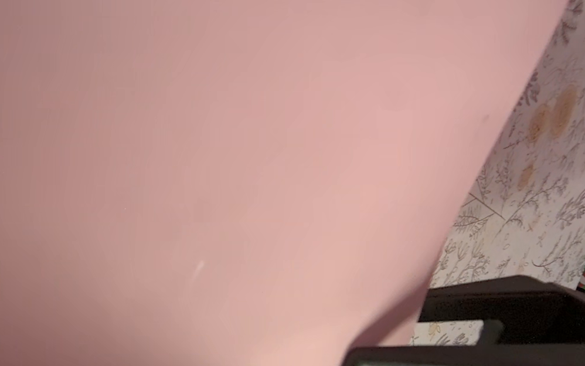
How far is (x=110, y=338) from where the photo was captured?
0.179 ft

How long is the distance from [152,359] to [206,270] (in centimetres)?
1.7

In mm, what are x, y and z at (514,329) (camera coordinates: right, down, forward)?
(77, 49, 142)

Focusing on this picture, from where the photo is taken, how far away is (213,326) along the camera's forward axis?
0.067m

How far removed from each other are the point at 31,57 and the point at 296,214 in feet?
0.139

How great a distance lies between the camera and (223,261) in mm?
62

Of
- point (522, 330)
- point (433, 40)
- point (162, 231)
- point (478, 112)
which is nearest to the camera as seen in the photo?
point (162, 231)

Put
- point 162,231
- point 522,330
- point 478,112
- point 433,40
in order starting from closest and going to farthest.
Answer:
point 162,231 → point 433,40 → point 478,112 → point 522,330

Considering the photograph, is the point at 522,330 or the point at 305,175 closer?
the point at 305,175

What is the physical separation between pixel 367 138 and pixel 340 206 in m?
0.012

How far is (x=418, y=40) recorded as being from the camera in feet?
0.236

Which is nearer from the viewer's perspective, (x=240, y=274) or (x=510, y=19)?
(x=240, y=274)

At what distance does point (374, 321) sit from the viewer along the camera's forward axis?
0.105 meters

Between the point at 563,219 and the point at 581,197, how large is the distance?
0.035 m

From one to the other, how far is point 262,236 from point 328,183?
0.047 feet

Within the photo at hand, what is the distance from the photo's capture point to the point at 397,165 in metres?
0.081

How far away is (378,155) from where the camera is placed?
0.249 feet

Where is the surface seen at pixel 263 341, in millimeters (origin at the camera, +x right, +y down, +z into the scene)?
(-6, 30, 76)

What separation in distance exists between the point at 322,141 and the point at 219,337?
0.121ft

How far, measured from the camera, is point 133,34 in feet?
0.148

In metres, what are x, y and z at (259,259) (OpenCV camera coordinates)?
(-0.006, 0.013, 0.067)

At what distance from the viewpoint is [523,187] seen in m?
0.347
